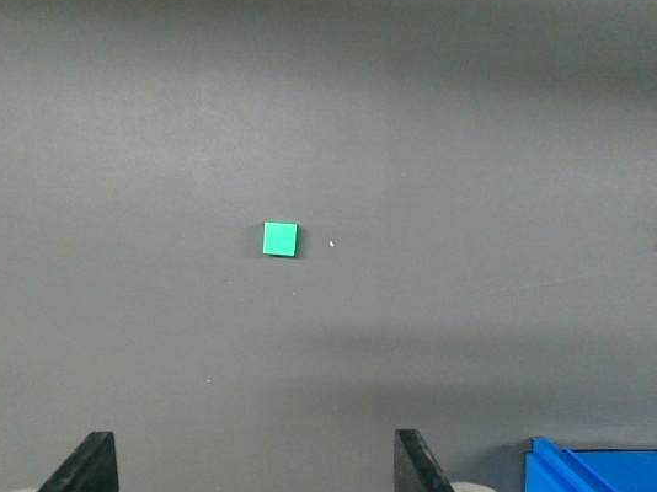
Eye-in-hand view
**Relative to the gripper's current aim, how far over and up or down is the green cube?**
Right: 0 mm / up: 83 mm.

**remaining gripper advance to the green cube?**
394 mm.

